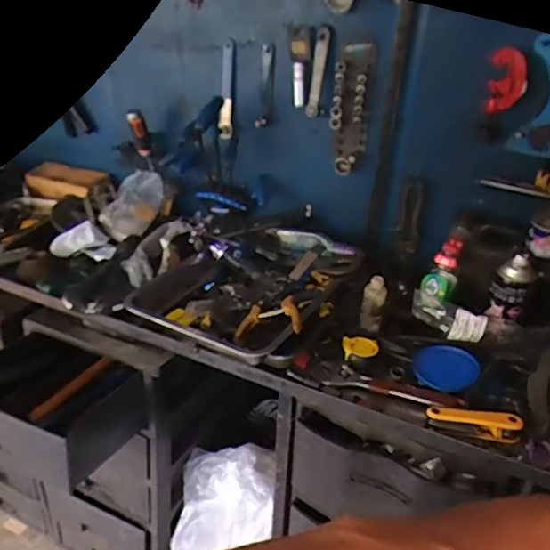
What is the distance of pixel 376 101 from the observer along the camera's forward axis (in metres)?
1.02

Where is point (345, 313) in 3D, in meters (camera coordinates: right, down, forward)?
(0.145, 0.079, 1.098)

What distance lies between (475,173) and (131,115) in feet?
2.41

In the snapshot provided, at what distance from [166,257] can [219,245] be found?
15.5cm

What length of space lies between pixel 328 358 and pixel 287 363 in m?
0.08

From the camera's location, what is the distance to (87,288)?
3.287 ft

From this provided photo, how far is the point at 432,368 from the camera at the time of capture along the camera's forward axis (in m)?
0.88

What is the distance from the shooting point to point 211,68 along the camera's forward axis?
1.15 metres

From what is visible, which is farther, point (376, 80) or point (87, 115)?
point (87, 115)

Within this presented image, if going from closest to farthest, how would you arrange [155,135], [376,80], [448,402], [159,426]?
[448,402] < [376,80] < [159,426] < [155,135]

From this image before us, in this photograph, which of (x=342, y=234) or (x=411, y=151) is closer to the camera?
(x=411, y=151)

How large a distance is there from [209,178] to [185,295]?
356 millimetres

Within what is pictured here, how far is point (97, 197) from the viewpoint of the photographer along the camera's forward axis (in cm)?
128.1

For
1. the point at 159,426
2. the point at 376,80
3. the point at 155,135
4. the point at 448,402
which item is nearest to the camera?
the point at 448,402

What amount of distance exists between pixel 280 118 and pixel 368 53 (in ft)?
0.73

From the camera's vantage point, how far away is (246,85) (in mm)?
1130

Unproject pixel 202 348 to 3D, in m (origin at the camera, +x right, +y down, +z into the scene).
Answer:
(-0.121, 0.123, 0.899)

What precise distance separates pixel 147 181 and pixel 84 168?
0.21 m

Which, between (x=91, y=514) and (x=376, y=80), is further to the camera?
(x=91, y=514)

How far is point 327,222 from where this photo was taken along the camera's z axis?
1154 mm

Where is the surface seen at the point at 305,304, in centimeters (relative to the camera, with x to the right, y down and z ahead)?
(5.5, 5.3, 95.8)

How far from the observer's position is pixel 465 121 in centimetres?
98.2

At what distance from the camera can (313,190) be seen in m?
1.15
